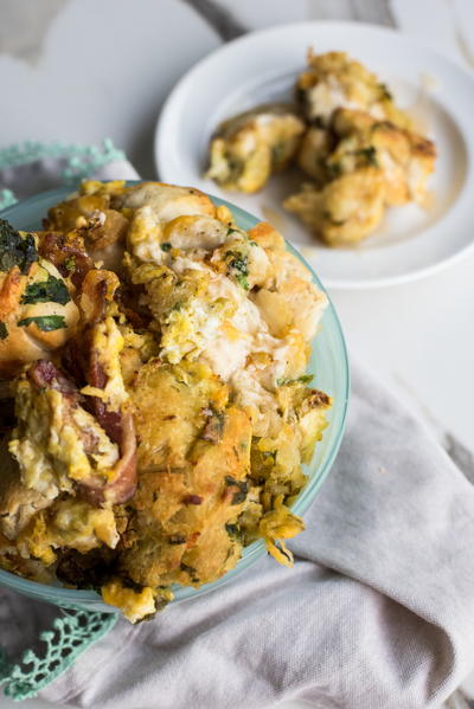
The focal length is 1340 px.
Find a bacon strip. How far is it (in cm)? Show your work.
Position in the image: (110, 427)
Opposite edges: (47, 360), (130, 496)
Size in pixels = sqrt((130 - 47)^2 + (496 - 360)^2) = 159 px
Physical size ≈ 6.1 cm
Depth = focal length * physical size / size in pixels = 1340 * 6.1 / 159 = 51.4 cm
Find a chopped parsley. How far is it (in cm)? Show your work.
Position in the image: (44, 322)
Opposite edges: (18, 322), (65, 322)
Size in pixels = 65 - 18 = 47 px
Physical size ≈ 1.9 cm
Depth = focal length * physical size / size in pixels = 1340 * 1.9 / 47 = 54.2 cm
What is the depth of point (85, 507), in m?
0.517
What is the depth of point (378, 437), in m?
0.718
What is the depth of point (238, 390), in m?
0.548
